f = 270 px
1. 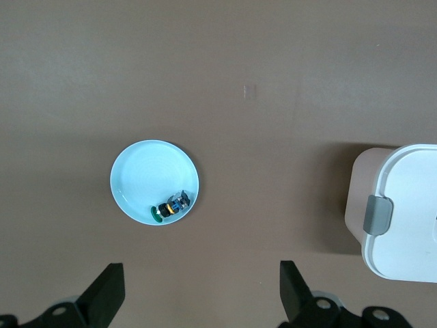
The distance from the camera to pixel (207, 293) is 24.9 inches.
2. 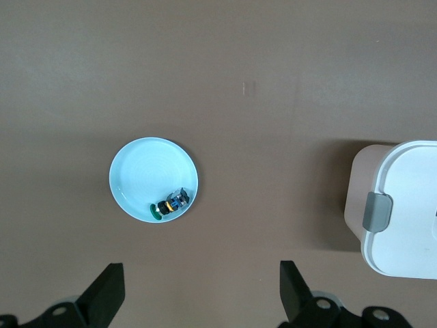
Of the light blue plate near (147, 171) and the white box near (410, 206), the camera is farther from the light blue plate.
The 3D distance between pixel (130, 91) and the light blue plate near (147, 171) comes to 6.6 inches.
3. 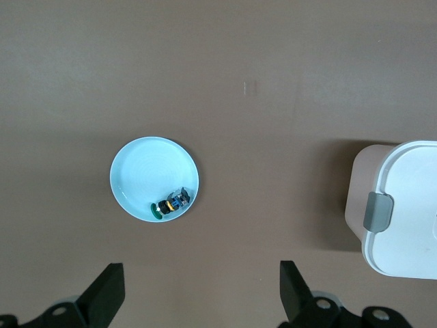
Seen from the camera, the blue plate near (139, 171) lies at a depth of 22.4 inches.
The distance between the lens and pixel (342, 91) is 20.9 inches.
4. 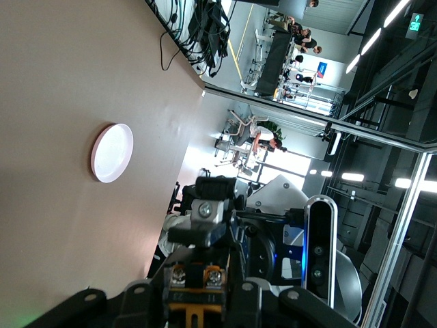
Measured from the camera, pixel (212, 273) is 4.6 inches away.
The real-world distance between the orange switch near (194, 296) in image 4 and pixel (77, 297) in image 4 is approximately 2.0 inches.
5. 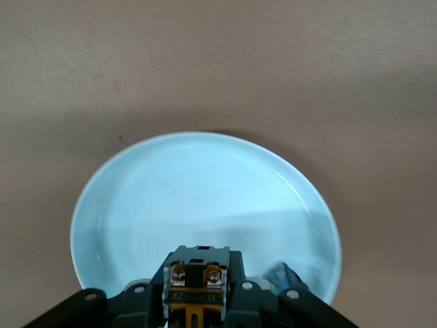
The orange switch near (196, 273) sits 4.5 inches from the camera.
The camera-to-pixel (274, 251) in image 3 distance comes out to 24.0 inches.
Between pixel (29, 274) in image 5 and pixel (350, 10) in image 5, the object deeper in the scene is pixel (29, 274) in image 5.
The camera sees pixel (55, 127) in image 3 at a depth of 21.6 inches.
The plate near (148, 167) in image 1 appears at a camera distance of 22.4 inches.
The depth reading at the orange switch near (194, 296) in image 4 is 4.4 inches.
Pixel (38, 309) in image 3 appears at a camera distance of 25.5 inches.
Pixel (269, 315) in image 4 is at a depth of 4.2 inches.
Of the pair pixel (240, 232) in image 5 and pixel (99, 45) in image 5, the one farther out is pixel (240, 232) in image 5.
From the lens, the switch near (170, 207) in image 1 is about 21.8 inches away.
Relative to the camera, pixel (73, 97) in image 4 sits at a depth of 23.8 inches.
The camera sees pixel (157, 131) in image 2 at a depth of 21.7 inches.
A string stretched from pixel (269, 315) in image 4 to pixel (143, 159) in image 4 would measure 39.4 inches.
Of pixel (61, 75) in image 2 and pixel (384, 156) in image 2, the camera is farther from pixel (61, 75) in image 2.
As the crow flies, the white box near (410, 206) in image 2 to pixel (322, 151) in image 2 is 7.6 inches.
